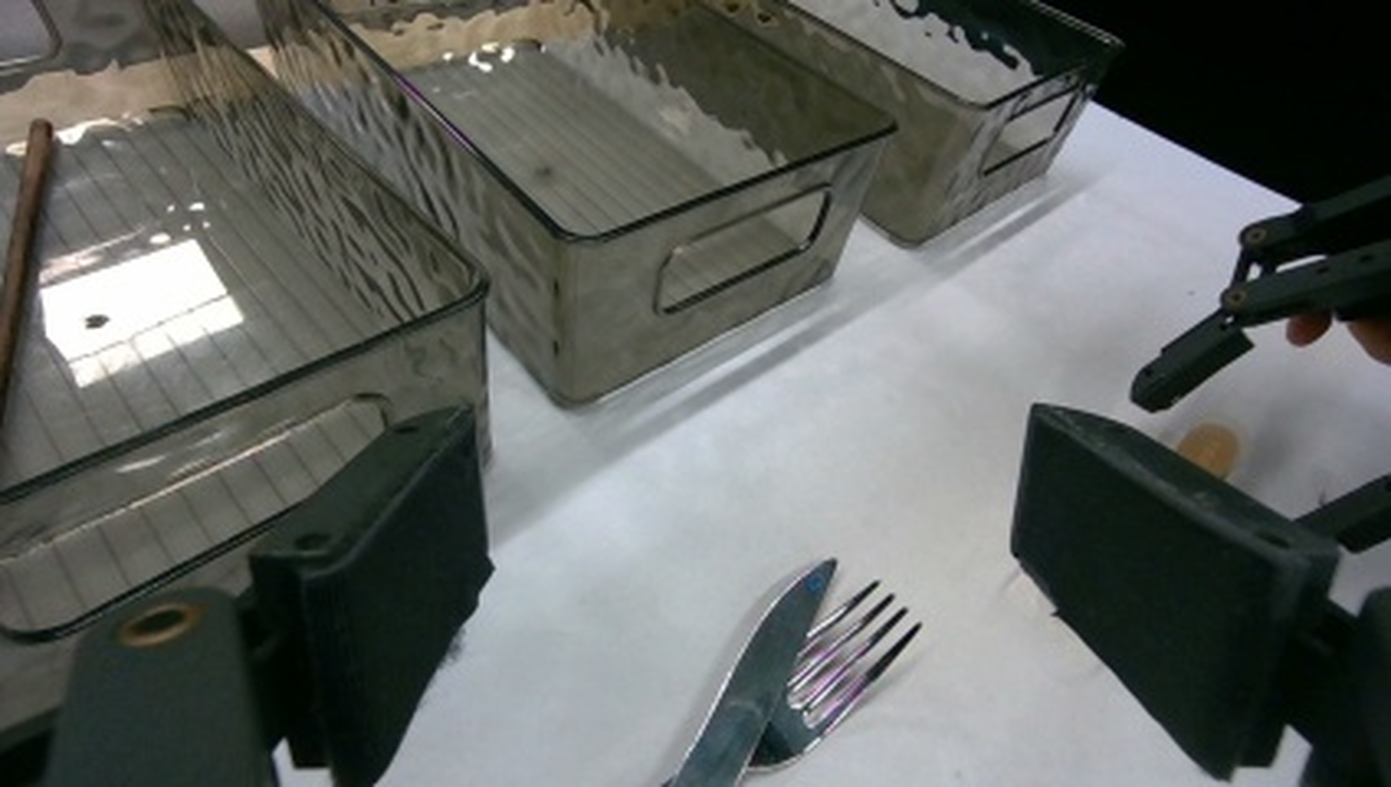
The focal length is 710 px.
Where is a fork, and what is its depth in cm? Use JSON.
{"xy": [828, 683], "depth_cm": 20.4}
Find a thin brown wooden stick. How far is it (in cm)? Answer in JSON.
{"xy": [41, 129], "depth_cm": 29.5}
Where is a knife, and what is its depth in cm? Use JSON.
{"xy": [756, 683], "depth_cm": 19.6}
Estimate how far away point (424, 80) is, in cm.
38.2
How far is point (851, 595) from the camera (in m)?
0.224
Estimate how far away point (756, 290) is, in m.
0.282
